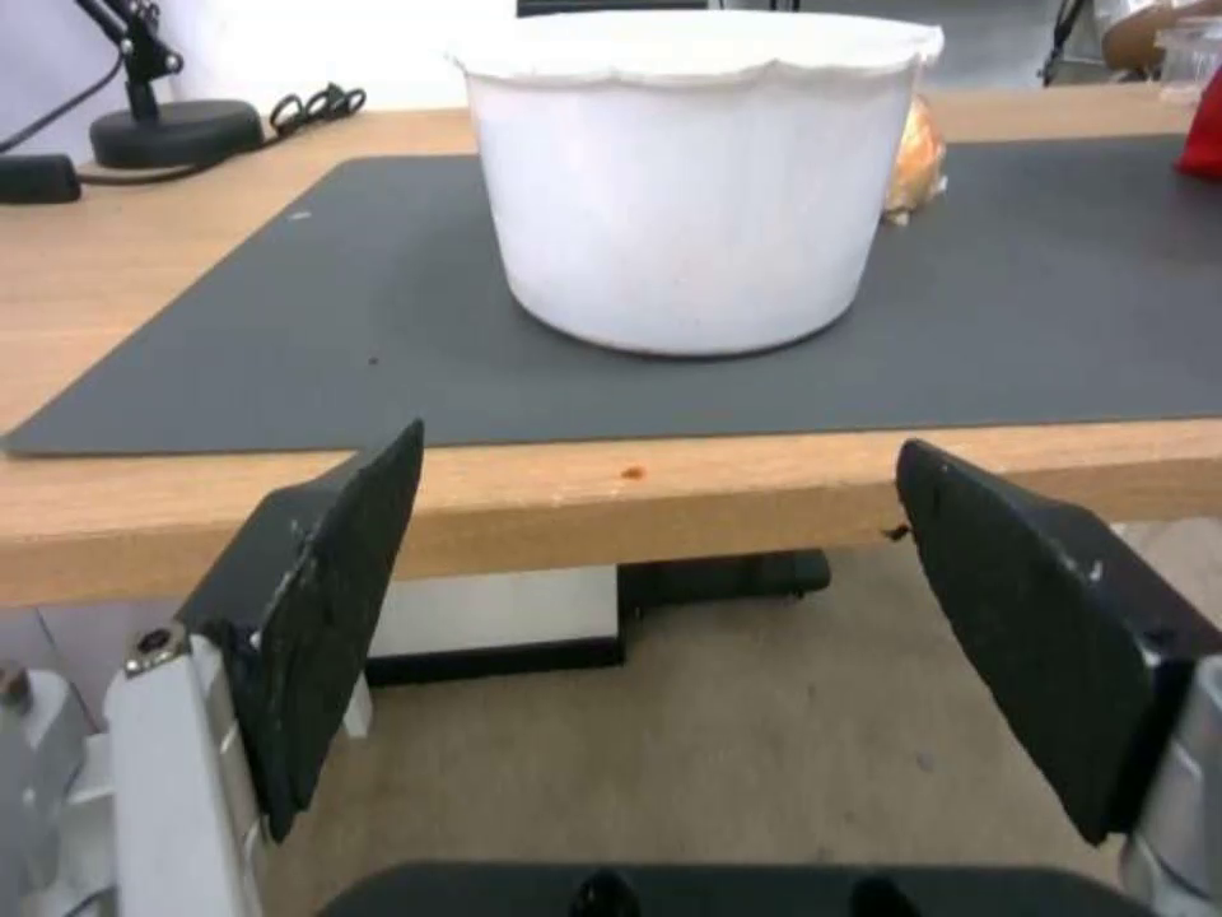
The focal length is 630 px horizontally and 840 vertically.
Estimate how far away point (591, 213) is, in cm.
23.9
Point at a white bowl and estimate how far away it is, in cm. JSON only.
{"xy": [689, 163], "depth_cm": 22.4}
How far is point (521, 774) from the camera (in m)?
1.012
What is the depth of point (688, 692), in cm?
110.7
